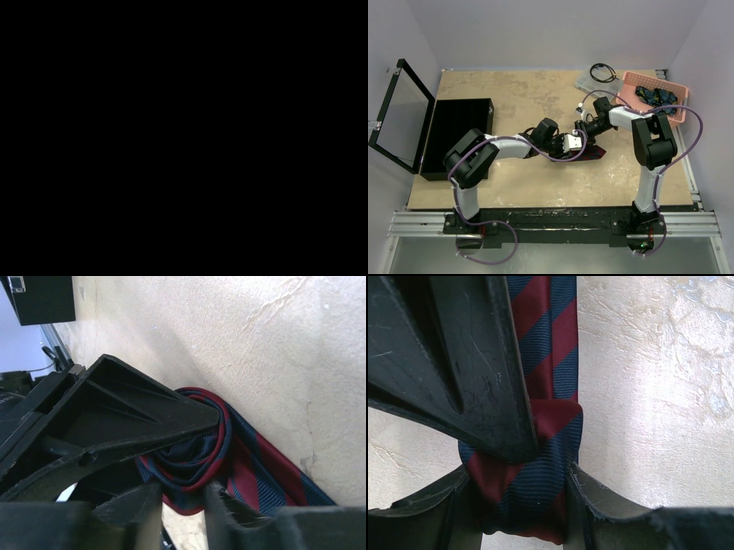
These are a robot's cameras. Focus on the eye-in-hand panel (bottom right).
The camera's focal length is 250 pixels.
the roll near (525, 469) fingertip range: 4.2 cm.
